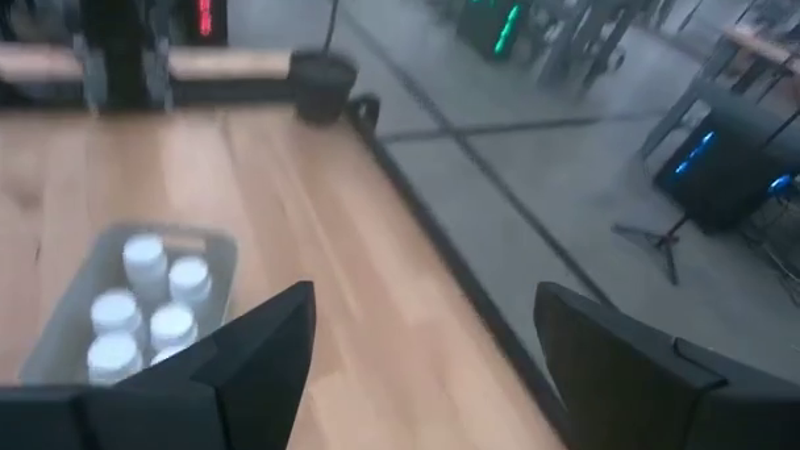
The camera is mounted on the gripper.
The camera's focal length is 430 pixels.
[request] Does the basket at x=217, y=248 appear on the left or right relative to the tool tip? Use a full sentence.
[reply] With respect to the fingers, the basket at x=217, y=248 is located on the left.
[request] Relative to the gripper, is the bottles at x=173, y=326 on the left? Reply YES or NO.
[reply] YES
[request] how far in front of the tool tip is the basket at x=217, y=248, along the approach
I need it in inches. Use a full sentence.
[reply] Along the gripper's pointing direction, the basket at x=217, y=248 lies ahead of the fingertips by 13.8in.
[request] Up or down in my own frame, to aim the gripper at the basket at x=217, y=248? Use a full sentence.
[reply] For pointing at the basket at x=217, y=248, the required vertical shift in the gripper's frame is down.
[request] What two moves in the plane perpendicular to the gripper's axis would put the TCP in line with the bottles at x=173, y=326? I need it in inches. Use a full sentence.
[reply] The alignment correction needed for the bottles at x=173, y=326 in the tool frame is 7.9in to the left and 6.3in down.
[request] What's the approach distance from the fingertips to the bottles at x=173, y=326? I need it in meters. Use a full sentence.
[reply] For the fingertips to be even with the bottles at x=173, y=326, the arm must advance 0.239m.
